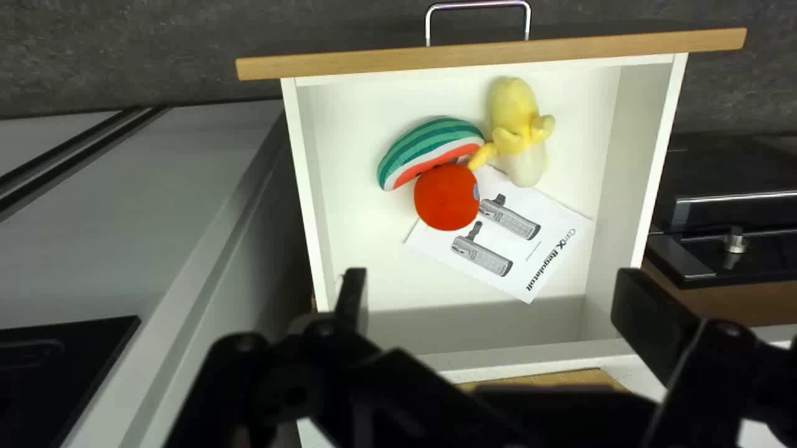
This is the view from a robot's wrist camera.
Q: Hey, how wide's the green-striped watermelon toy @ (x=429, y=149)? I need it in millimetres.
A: I'd estimate 50 mm.
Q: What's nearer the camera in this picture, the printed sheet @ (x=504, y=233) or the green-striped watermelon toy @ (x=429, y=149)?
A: The green-striped watermelon toy, I think.
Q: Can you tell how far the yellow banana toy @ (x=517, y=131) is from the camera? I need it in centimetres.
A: 51.0 cm or so.
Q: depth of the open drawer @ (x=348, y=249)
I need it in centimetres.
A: Its depth is about 62.5 cm.
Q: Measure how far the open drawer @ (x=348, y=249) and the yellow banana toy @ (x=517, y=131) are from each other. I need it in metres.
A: Straight line: 0.269 m.
